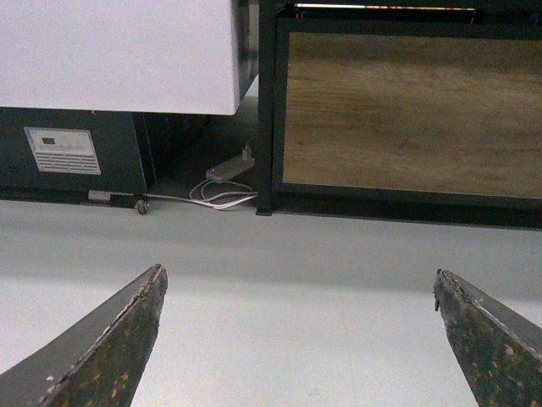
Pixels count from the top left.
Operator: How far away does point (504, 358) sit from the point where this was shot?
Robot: approximately 2.9 inches
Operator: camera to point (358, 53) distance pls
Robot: approximately 31.8 inches
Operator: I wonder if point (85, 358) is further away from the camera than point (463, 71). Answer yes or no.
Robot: no
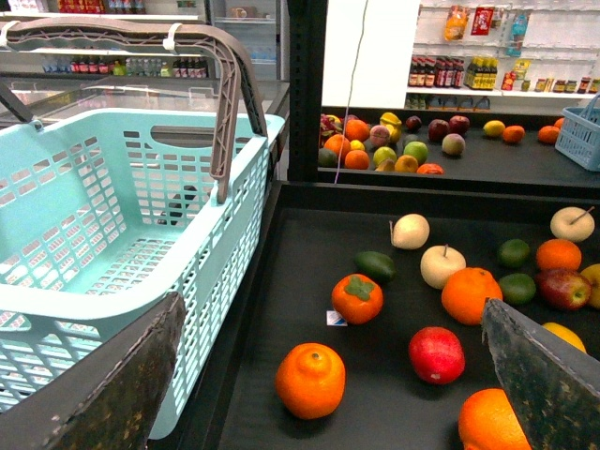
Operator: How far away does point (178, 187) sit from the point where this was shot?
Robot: approximately 21.4 inches
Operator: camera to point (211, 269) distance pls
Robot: approximately 12.6 inches
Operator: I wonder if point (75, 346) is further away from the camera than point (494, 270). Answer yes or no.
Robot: no
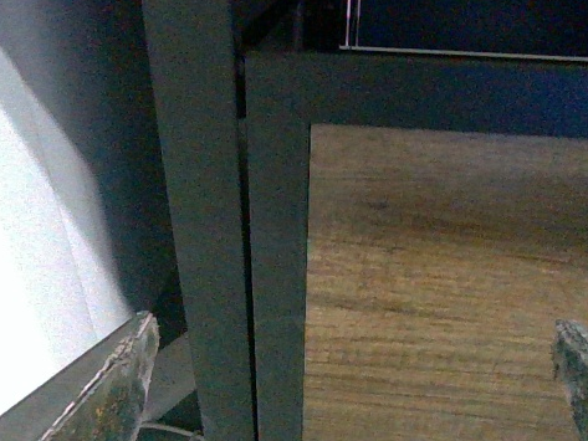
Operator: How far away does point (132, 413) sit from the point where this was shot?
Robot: approximately 3.5 inches
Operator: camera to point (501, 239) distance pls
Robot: approximately 8.7 inches
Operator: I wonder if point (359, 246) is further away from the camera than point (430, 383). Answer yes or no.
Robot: no
